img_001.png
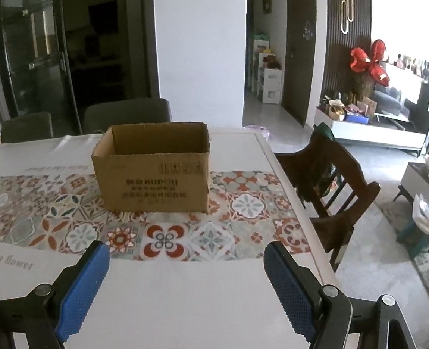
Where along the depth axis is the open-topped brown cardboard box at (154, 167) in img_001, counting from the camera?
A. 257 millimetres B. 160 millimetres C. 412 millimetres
C.
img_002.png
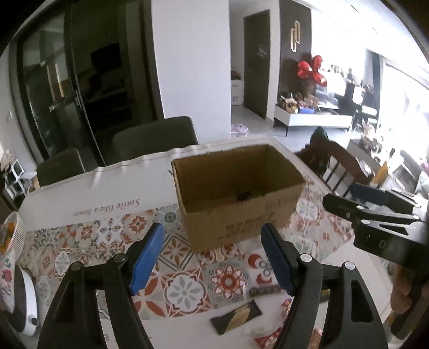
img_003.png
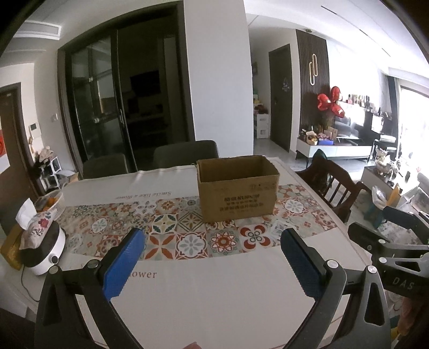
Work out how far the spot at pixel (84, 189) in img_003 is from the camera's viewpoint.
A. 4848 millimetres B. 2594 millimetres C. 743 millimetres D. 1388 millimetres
C.
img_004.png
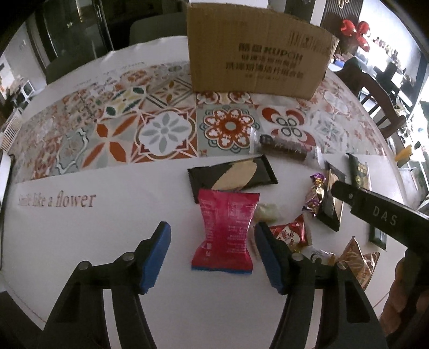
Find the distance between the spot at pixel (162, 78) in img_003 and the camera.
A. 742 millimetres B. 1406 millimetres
B.
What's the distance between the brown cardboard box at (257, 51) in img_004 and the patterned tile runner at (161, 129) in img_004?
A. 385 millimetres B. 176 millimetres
B.
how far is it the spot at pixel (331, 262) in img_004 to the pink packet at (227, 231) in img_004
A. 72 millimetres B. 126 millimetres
B.
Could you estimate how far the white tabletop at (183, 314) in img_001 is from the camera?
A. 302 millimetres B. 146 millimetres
A.
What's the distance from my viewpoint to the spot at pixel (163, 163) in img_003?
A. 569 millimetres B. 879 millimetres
B.
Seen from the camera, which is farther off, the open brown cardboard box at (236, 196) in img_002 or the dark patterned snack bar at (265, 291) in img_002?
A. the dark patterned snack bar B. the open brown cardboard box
B.
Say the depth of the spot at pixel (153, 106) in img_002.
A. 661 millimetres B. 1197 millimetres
B.
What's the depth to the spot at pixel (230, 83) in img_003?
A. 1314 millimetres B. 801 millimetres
A.
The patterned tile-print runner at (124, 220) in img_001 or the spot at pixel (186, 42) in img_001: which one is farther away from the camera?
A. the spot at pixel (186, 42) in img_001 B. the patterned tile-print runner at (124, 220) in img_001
A.
